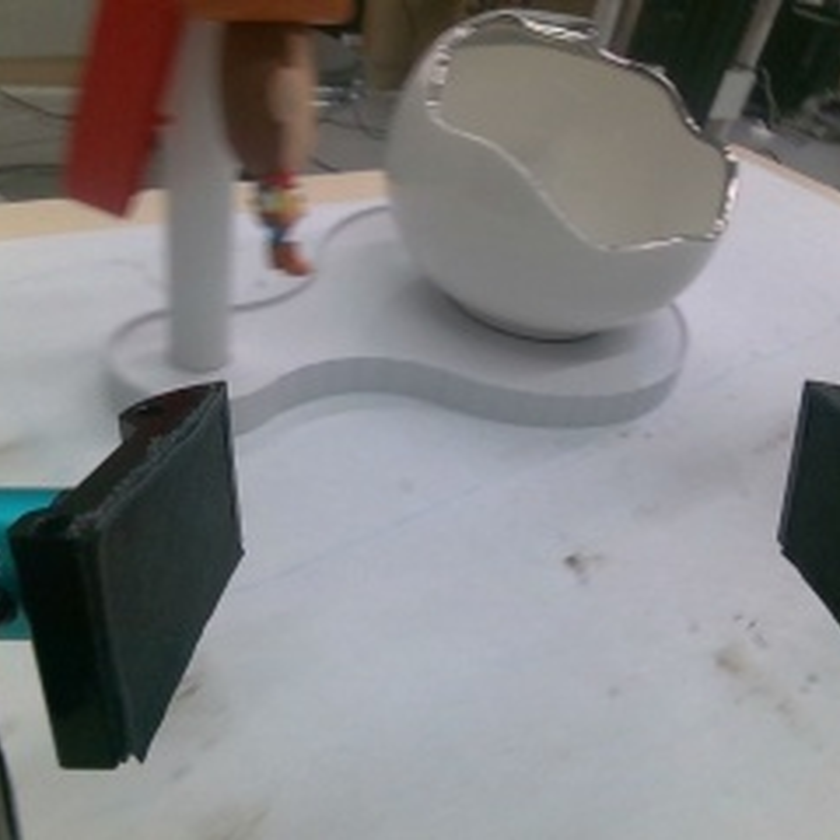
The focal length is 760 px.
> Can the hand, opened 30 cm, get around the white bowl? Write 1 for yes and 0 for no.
1
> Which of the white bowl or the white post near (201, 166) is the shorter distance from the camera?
the white post
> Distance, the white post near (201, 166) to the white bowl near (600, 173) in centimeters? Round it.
about 19 cm
